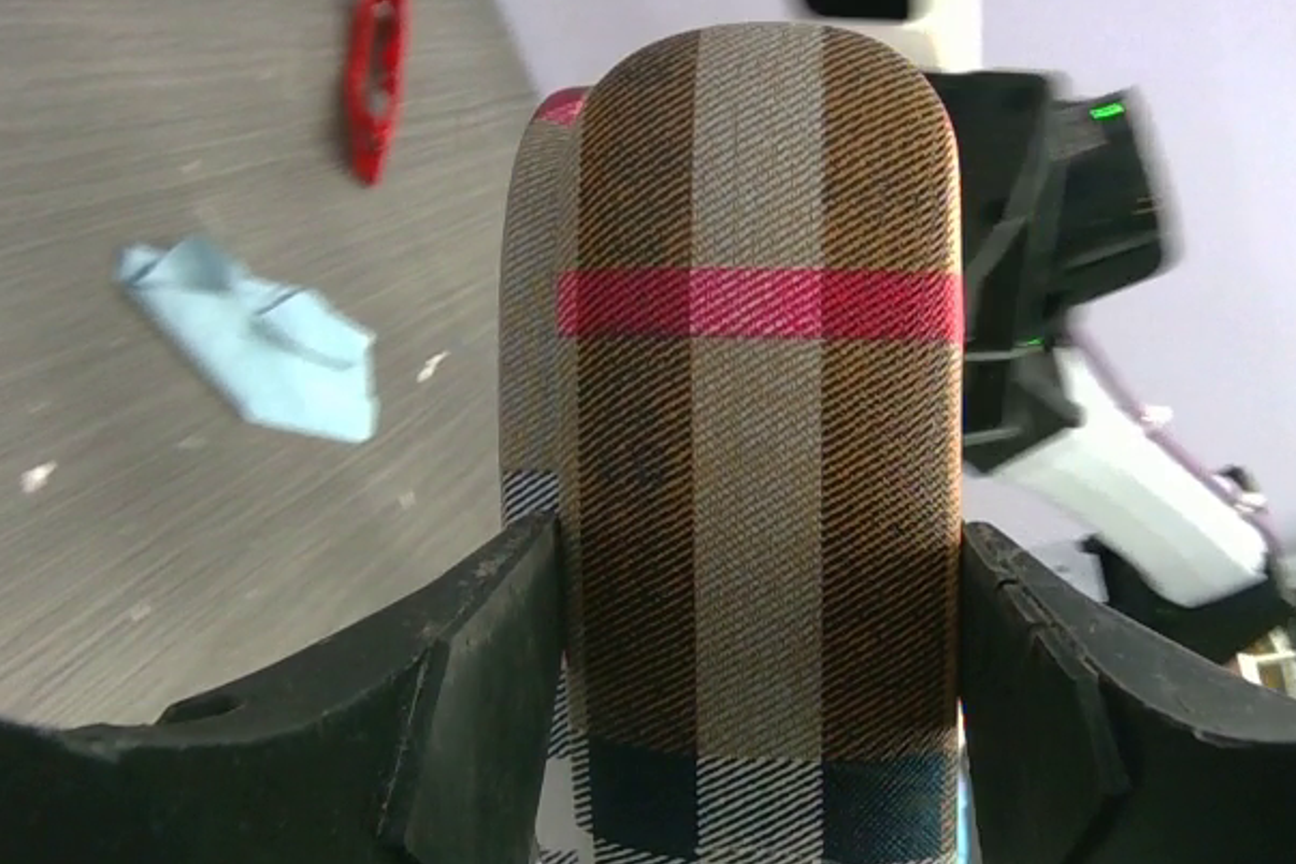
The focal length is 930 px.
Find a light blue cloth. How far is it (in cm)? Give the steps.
Position in the image: (254, 327)
Edges: (118, 273), (377, 405)
Size in the image = √((377 − 118)² + (405 − 273)²) = 291 px
True size ≈ 13.8 cm
Depth = focal length × true size ÷ size in the image = 930 × 13.8 ÷ 291 = 44.1 cm
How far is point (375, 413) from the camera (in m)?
0.503
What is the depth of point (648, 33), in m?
0.747
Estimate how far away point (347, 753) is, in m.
0.070
